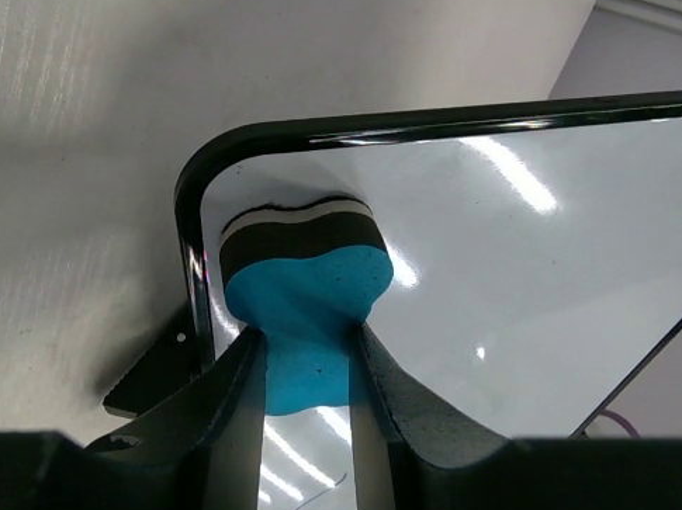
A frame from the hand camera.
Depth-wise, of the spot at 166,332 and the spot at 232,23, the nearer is the spot at 232,23.
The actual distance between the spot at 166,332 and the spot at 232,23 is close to 10 cm.
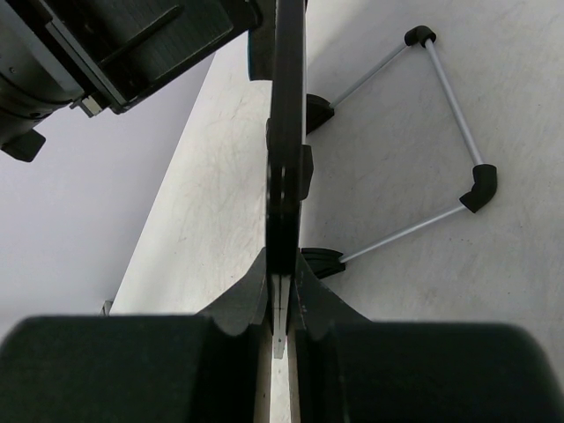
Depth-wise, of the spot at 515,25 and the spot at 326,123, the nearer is the spot at 515,25.
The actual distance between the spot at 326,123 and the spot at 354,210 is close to 11 cm.
